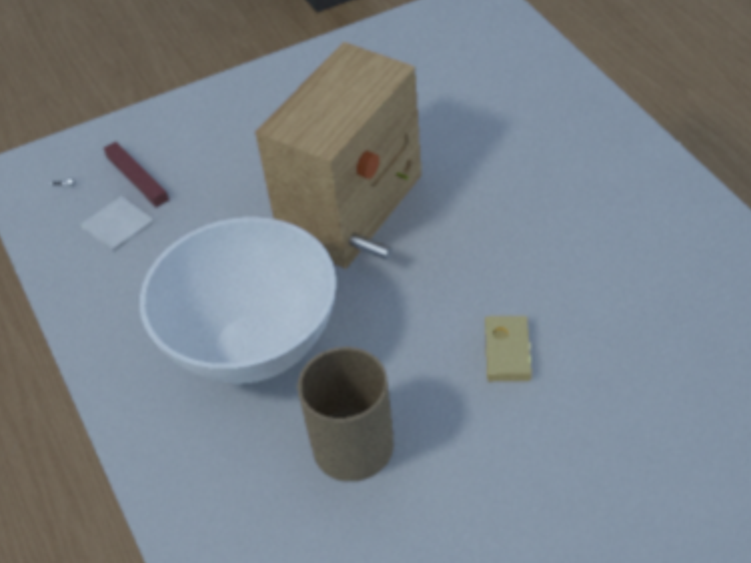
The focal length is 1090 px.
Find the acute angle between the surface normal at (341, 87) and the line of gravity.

0°

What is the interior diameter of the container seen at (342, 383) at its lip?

6 cm

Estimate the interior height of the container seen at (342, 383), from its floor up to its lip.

8 cm

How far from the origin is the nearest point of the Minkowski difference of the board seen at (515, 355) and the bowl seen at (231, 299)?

14 cm

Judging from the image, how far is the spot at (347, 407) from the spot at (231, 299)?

16 cm

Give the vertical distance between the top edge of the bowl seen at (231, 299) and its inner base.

8 cm

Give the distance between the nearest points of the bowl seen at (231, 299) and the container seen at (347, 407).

2 cm

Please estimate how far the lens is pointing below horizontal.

50°

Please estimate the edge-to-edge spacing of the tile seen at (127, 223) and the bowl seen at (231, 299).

13 cm

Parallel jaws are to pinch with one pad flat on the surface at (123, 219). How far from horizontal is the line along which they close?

90°

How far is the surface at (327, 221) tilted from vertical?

0°

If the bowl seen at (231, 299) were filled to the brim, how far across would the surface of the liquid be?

15 cm

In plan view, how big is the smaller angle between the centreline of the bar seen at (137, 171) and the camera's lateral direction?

51°

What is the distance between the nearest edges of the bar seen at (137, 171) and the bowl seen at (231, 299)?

15 cm

